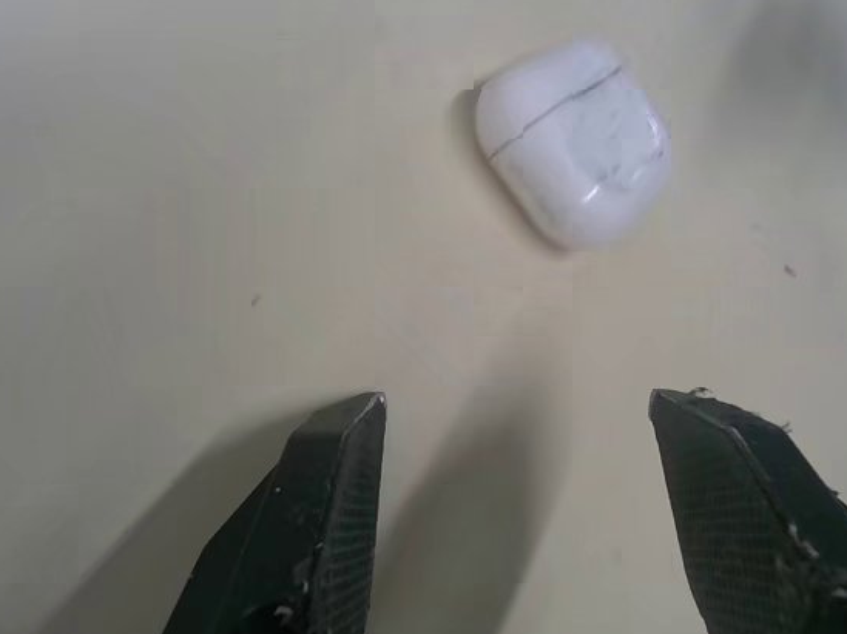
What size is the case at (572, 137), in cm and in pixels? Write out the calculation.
Actual span ≈ 4.3 cm
Edge pixels: (521, 63), (633, 224)
Apparent span = √((633 - 521)² + (224 - 63)²) = 196 px
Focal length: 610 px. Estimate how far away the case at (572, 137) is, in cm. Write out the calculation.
Depth = focal length · actual span / apparent span = 610 · 4.3 / 196 = 13.4 cm
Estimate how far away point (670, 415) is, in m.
0.092
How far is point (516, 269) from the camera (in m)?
0.133
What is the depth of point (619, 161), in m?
0.134
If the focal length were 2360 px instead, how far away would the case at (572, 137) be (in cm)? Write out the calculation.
Depth = focal length · actual span / apparent span = 2360 · 4.3 / 196 = 51.8 cm
